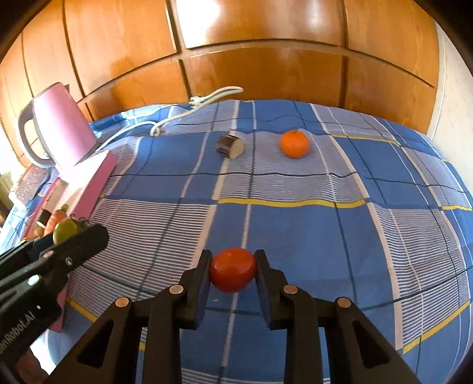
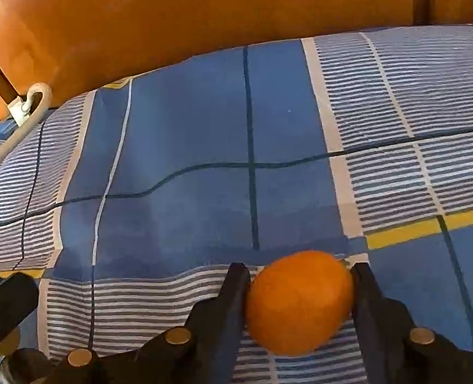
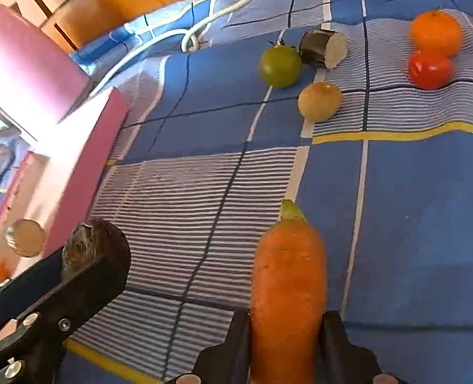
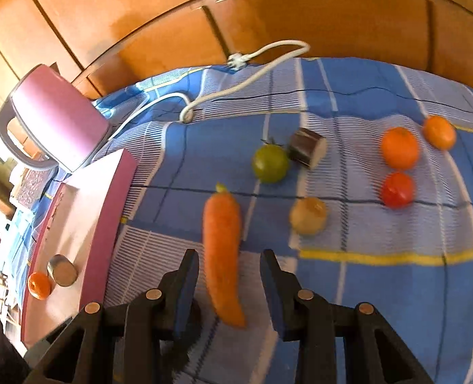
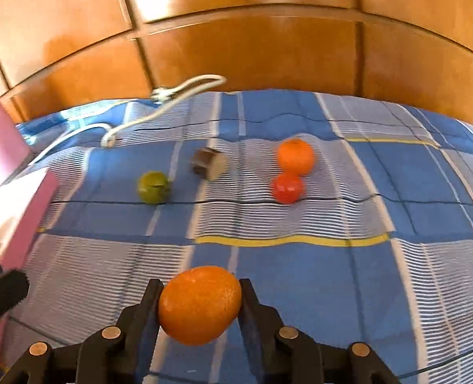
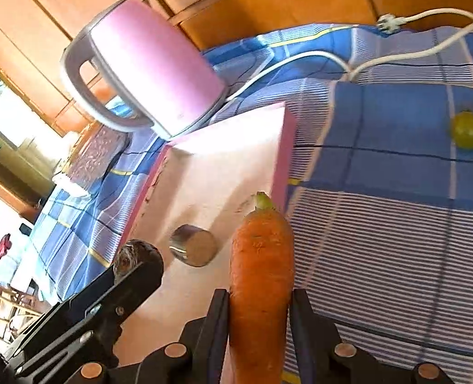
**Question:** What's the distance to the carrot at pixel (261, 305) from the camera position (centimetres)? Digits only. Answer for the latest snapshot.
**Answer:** 10.1

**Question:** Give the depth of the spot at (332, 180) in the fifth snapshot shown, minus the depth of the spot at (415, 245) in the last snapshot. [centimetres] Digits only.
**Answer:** 6.9

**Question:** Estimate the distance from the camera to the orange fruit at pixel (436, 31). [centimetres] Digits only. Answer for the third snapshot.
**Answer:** 17.3

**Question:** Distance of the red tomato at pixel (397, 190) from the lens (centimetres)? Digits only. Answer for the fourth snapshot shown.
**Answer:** 12.0

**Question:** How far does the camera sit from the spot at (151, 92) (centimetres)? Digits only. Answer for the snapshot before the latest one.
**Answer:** 43.3

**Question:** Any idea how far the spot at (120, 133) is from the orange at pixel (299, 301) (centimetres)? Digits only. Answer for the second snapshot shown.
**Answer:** 16.9

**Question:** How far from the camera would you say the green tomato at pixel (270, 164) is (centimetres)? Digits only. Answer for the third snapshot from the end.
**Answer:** 16.6

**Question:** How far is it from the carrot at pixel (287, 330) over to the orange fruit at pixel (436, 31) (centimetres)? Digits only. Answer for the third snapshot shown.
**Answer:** 21.1

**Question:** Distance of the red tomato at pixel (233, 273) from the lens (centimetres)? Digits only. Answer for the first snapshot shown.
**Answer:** 9.7

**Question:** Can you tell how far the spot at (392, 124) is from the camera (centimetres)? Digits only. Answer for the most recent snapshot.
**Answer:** 23.7

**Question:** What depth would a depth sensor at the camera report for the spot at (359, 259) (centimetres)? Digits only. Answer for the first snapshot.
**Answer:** 12.3

